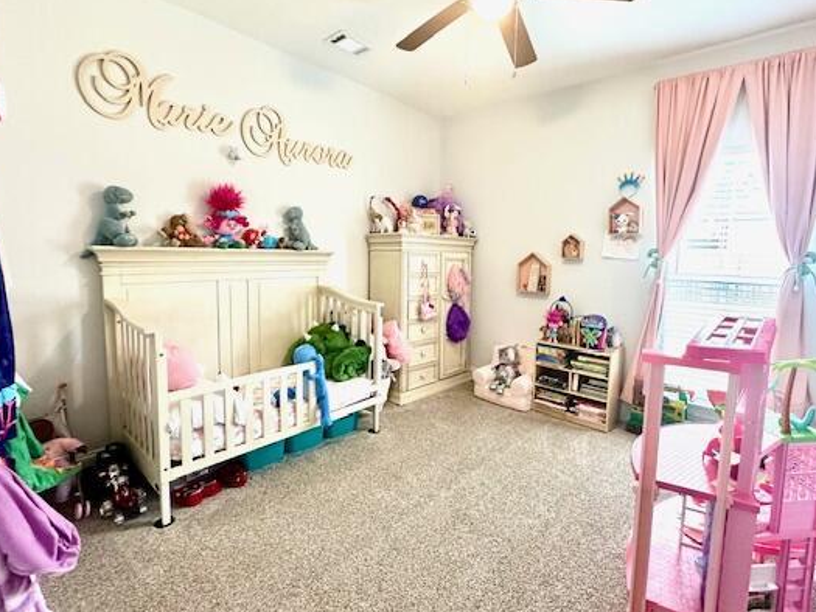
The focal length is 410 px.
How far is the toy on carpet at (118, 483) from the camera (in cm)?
183.9
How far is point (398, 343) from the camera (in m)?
2.998
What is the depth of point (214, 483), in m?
1.999
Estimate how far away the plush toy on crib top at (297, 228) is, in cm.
283.8
